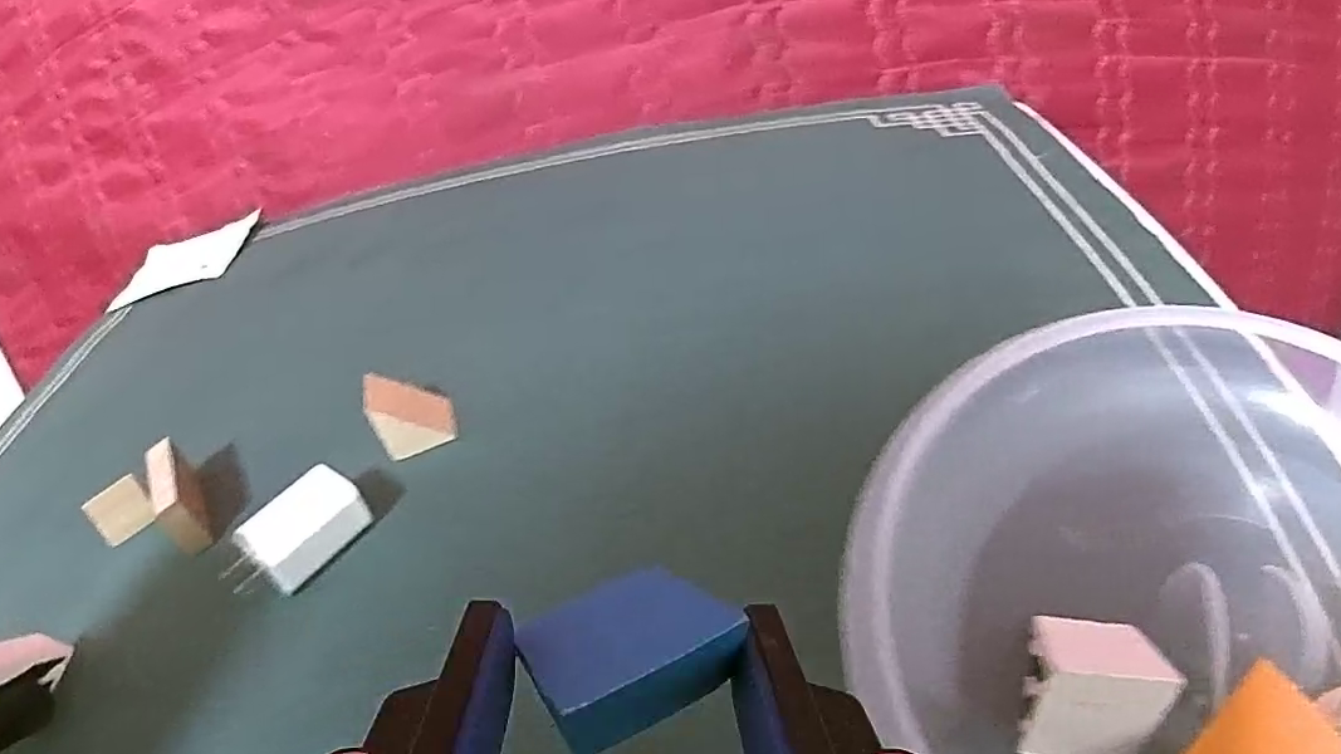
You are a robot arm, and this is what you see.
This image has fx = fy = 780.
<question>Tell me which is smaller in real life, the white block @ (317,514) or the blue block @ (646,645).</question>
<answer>blue block</answer>
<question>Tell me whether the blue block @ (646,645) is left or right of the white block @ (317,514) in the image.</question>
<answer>right</answer>
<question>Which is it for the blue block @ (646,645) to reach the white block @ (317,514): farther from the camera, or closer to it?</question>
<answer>farther</answer>
